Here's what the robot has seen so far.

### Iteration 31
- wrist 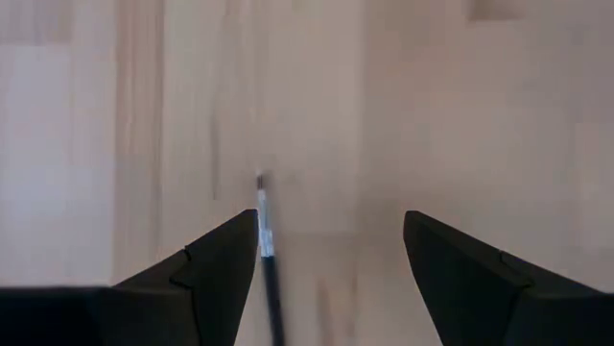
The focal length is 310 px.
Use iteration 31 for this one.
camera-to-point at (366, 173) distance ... 14 cm
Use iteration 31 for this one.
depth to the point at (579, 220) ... 14 cm

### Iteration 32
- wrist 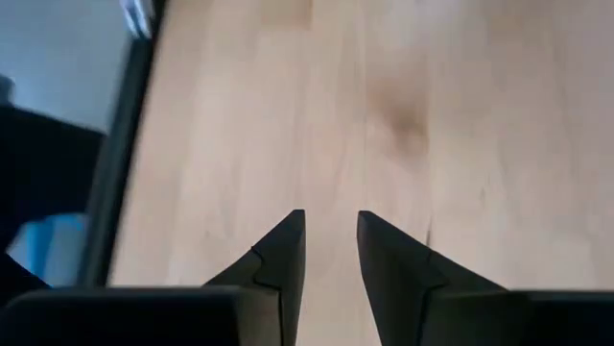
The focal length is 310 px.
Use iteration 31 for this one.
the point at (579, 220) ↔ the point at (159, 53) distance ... 21 cm

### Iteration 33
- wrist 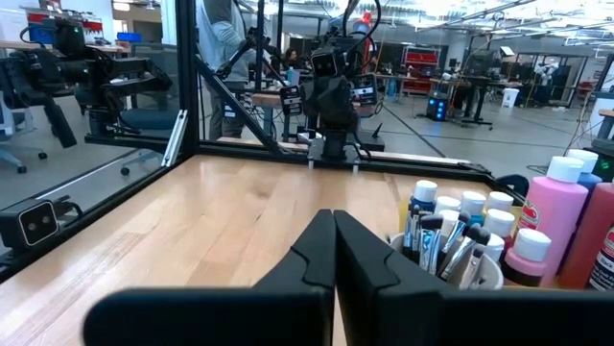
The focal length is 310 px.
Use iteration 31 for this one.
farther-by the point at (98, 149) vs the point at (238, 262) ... 7 cm
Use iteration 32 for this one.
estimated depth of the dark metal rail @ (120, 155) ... 26 cm
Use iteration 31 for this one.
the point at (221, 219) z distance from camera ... 15 cm
